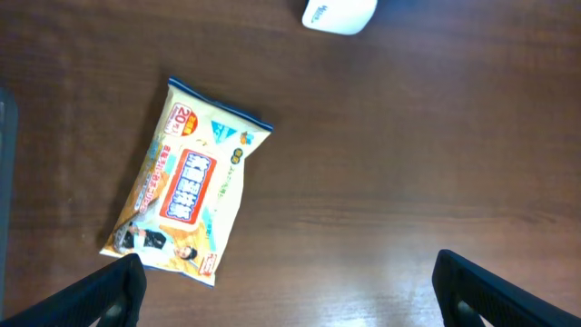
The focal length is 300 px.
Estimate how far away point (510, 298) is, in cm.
6.8
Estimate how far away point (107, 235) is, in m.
0.355
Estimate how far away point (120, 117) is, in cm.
36.0
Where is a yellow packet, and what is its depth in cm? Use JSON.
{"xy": [186, 190], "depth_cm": 34.8}
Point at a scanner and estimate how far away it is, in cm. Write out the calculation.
Pixel: (338, 14)
Endpoints: (302, 17), (371, 17)
Size in pixels = 371 - 302 = 69 px
Physical size ~ 9.4 cm
Depth = focal length * physical size / size in pixels = 300 * 9.4 / 69 = 40.9 cm
